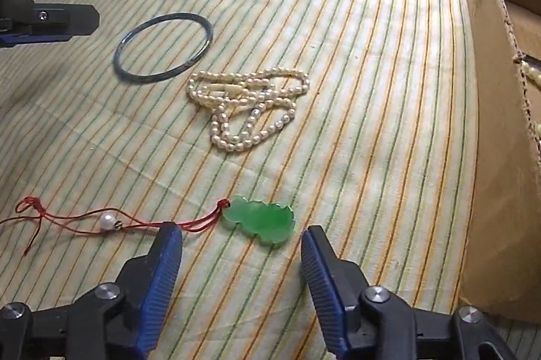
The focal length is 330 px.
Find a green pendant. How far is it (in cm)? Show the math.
Location: (271, 222)
Endpoints: (222, 214), (293, 228)
Size in the image = √((293 − 222)² + (228 − 214)²) = 72 px
Physical size ≈ 3.1 cm
Depth = focal length × physical size / size in the image = 330 × 3.1 / 72 = 14.2 cm
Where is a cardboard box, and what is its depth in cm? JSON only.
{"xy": [498, 280], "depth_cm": 7.6}
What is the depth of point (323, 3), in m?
0.21
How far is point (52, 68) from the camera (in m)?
0.22
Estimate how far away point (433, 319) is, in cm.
6.5
